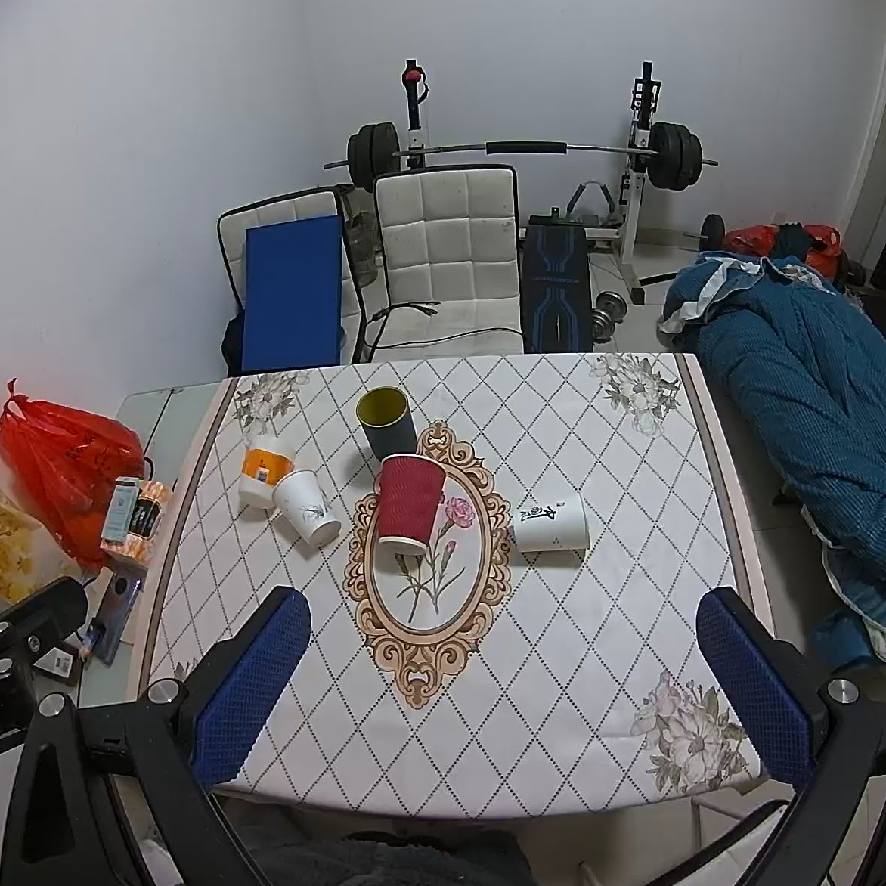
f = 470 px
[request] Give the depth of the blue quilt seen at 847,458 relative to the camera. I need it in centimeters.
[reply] About 99.5 centimeters.
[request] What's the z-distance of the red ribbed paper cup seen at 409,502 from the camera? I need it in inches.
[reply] Its depth is about 21.6 inches.
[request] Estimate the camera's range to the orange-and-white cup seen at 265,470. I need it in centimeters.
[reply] It's 58.3 centimeters away.
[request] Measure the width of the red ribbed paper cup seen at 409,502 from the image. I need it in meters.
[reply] I'd say 0.077 meters.
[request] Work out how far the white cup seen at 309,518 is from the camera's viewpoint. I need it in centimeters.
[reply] Looks like 55.0 centimeters.
